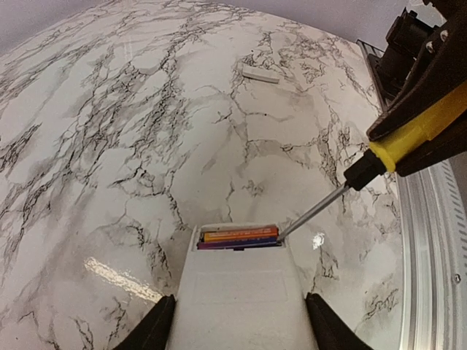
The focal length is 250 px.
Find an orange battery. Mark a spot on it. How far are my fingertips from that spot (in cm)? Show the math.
Where the fingertips would meet: pixel (240, 308), depth ≈ 9.3 cm
Orange battery: pixel (270, 231), depth ≈ 14.0 cm
Ahead = object depth - fingertip depth = 14.0 - 9.3 = 4.7 cm
Right of the fingertips ≈ 1.8 cm
Down from the fingertips ≈ -2.4 cm
Distance = √(ahead² + right² + down²) = √(4.7² + 1.8² + (-2.4)²) = 5.6 cm
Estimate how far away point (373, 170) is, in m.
0.101
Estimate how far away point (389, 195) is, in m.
0.218
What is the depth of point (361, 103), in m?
0.316
